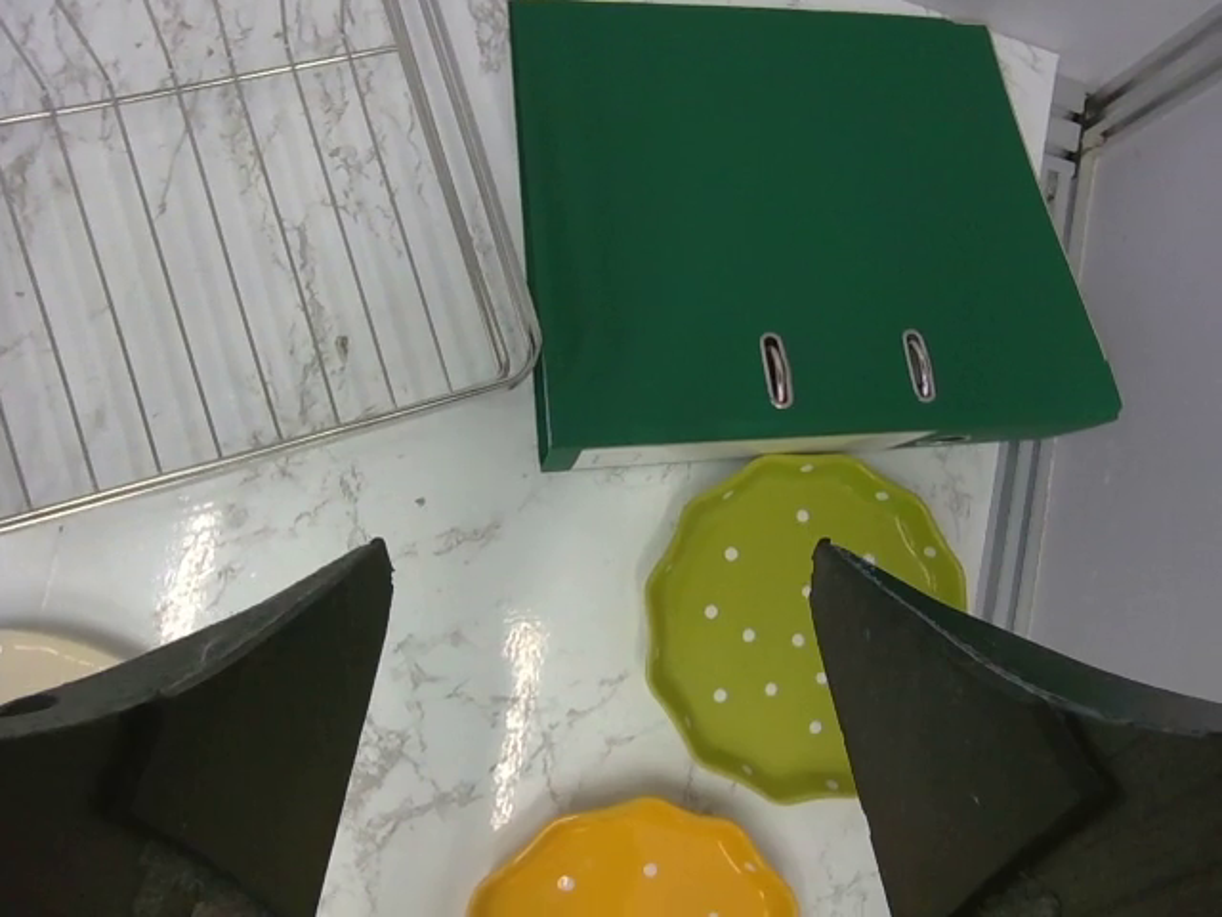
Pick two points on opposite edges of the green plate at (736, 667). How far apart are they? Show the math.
Physical size: about 19.2 cm
Edges: (703, 761), (875, 474)
Size in pixels = sqrt((875 - 703)^2 + (761 - 474)^2) = 335 px
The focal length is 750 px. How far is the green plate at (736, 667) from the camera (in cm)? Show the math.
Depth = focal length * physical size / size in pixels = 750 * 19.2 / 335 = 43.0 cm
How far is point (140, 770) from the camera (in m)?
0.07
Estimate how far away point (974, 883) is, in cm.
8.5
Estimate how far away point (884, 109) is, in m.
0.46
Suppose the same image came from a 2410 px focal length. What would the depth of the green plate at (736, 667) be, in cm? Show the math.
Depth = focal length * physical size / size in pixels = 2410 * 19.2 / 335 = 138.1 cm
